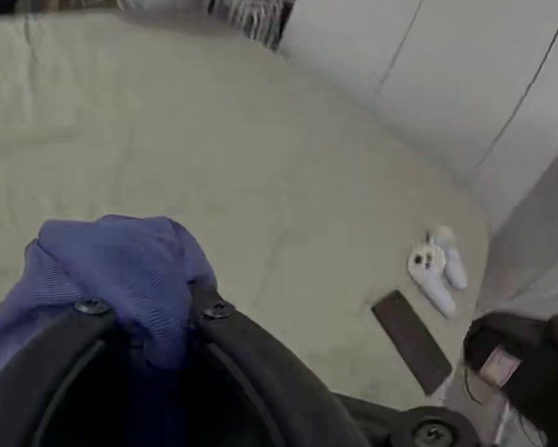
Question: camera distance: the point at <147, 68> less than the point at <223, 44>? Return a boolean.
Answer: True

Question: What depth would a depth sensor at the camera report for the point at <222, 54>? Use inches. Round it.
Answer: 35 in

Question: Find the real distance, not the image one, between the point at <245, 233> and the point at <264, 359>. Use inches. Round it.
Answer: 17 in

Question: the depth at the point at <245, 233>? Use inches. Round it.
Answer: 20 in

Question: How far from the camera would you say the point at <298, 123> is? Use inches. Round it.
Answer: 32 in

